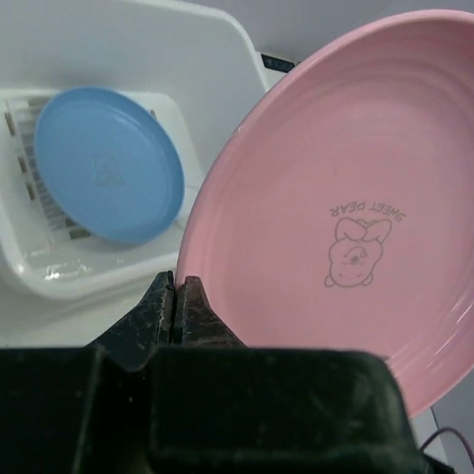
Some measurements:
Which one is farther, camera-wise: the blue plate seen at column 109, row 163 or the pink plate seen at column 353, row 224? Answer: the blue plate
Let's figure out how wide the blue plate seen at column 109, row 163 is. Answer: 7.8 in
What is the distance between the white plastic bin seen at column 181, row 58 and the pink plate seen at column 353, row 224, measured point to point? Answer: 16.2 in
